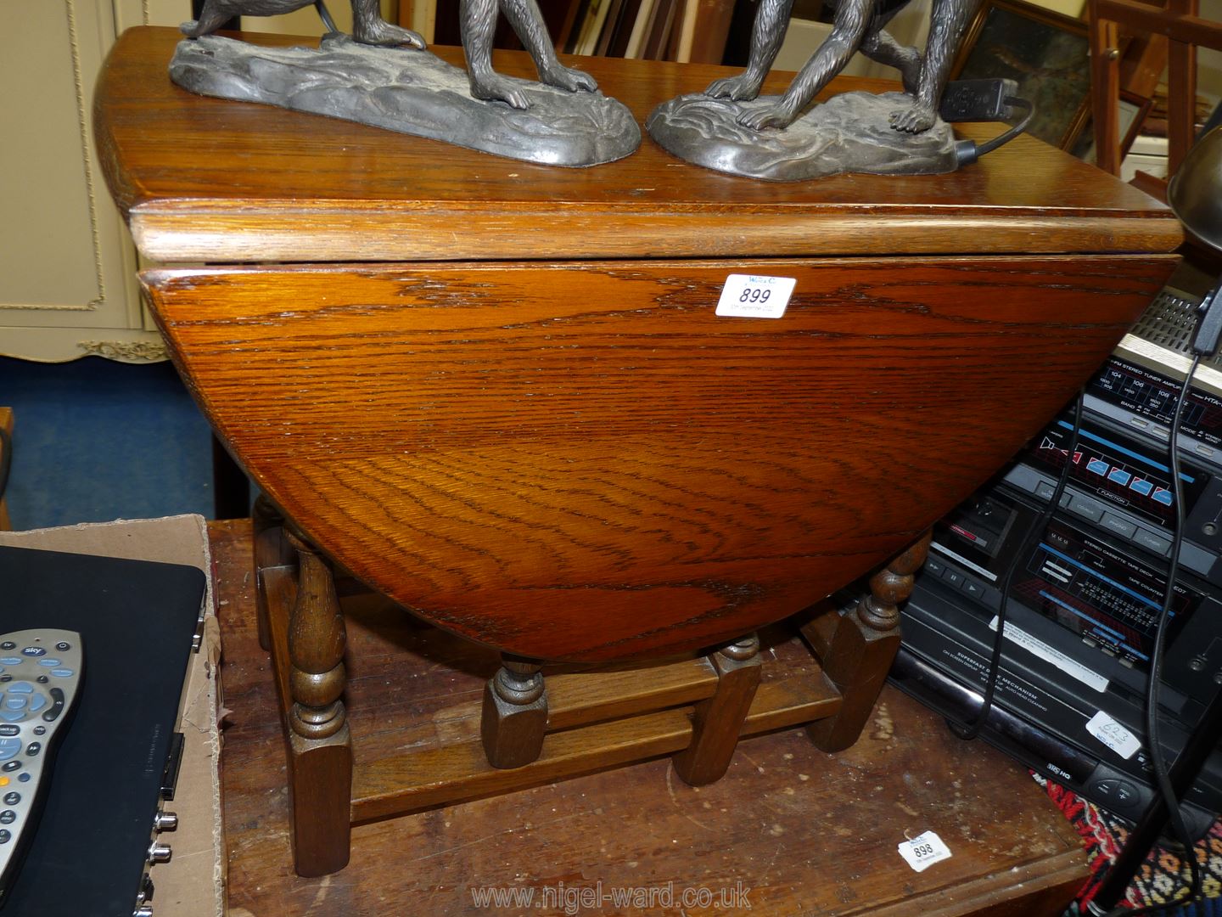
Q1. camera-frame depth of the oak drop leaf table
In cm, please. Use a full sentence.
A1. In this image, the depth of the oak drop leaf table is roughly 83.0 cm.

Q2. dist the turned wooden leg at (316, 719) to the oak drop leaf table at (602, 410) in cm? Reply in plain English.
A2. Straight-line distance, the turned wooden leg at (316, 719) to the oak drop leaf table at (602, 410): 30.1 cm.

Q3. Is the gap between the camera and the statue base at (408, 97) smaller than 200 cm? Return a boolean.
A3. true

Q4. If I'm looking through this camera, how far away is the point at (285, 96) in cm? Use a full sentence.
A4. In camera coordinates, the point at (285, 96) has a depth of 86.0 cm.

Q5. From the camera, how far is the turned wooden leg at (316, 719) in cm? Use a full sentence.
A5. Along the camera's viewing axis, the turned wooden leg at (316, 719) is 94.2 cm out.

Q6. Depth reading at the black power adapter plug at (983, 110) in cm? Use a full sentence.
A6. In this image, the depth of the black power adapter plug at (983, 110) is roughly 97.9 cm.

